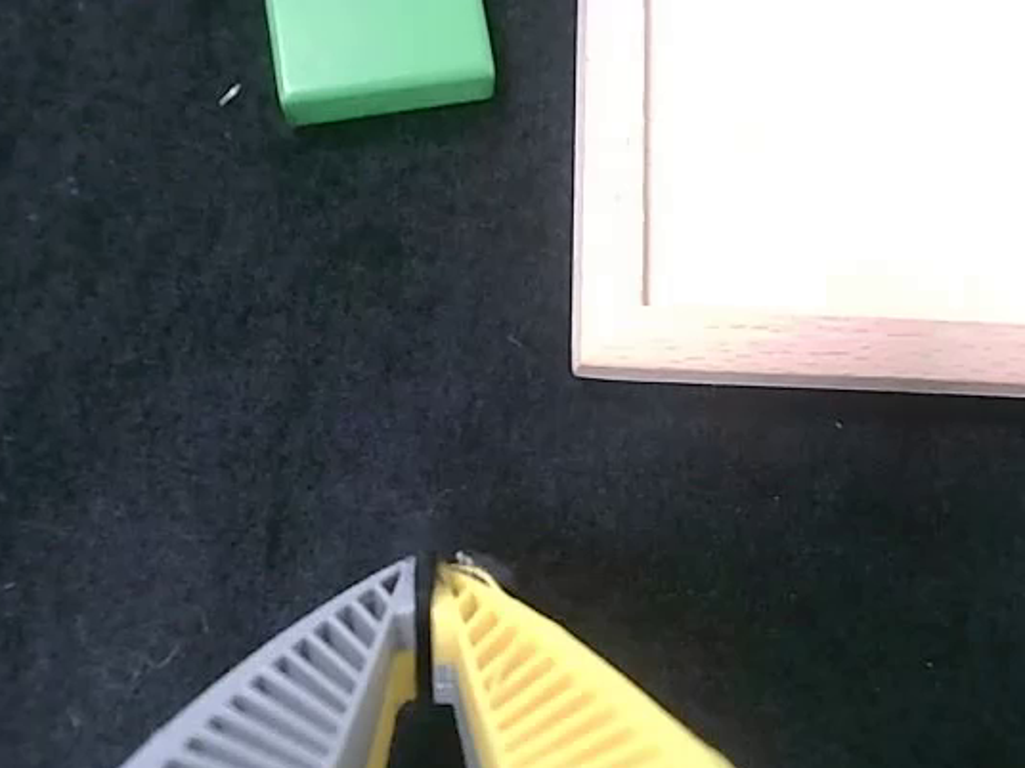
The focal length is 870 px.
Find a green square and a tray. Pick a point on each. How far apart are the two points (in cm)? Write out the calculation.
Green square: at (379, 54), depth ≈ 14.0 cm
Tray: at (798, 350), depth ≈ 13.7 cm
Gap across the image ≈ 8.2 cm
Depth gap = 14.0 - 13.7 = 0.3 cm
Straight-line distance = sqrt(gap across the image^2 + depth gap^2) = sqrt(8.2^2 + 0.3^2) = 8.2 cm
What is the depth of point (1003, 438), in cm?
14.2
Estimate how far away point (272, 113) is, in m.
0.146
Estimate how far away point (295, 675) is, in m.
0.104
